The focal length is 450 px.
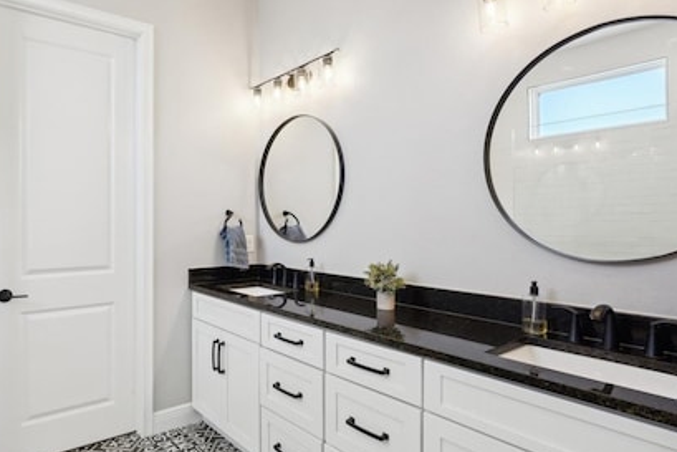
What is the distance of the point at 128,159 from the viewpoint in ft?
8.31

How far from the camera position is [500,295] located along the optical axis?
1.95m

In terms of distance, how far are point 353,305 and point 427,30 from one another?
52.9 inches

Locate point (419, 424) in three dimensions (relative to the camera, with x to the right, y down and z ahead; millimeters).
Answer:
(252, 652, 1550)

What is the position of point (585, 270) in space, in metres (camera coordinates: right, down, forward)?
(0.85, 0.16, 1.75)

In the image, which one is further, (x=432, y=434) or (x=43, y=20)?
(x=43, y=20)

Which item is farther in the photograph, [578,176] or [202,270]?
[202,270]

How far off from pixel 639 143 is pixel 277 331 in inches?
60.7

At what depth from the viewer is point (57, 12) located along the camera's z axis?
220cm

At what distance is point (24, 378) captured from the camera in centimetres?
218

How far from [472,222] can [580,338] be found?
0.59m

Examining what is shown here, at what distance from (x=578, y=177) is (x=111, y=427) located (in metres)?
2.68

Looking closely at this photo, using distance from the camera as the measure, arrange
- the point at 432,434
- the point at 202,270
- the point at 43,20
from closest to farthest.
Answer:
the point at 432,434 < the point at 43,20 < the point at 202,270

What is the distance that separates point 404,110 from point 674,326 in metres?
1.32

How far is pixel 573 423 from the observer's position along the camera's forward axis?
1.24 m

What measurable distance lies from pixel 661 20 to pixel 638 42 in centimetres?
8

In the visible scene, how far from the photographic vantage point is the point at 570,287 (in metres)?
1.78

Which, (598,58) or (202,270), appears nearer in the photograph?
(598,58)

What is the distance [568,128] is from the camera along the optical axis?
5.84 feet

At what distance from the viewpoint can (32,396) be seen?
220 cm

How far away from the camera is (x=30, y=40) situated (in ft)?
7.06

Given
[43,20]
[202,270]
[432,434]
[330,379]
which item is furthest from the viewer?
[202,270]

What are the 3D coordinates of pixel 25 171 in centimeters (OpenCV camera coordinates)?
(-165, -29, 215)
